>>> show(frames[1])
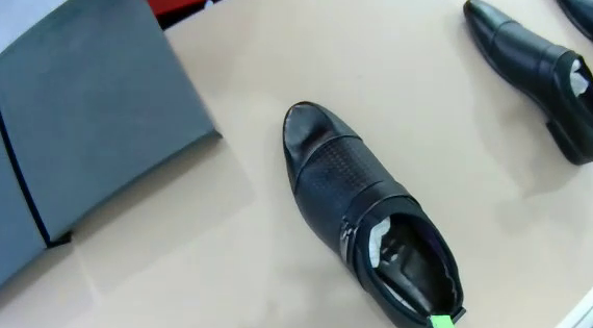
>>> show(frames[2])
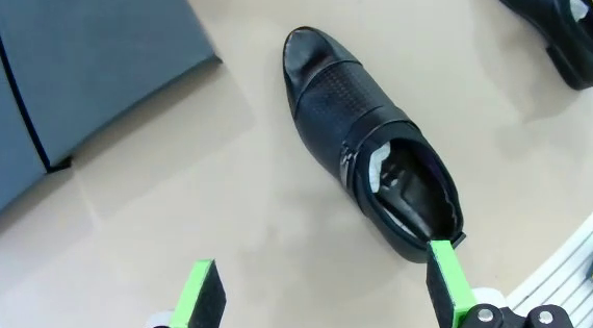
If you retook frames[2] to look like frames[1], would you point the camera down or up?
up

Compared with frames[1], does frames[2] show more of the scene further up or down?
down

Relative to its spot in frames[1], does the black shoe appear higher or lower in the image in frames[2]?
higher

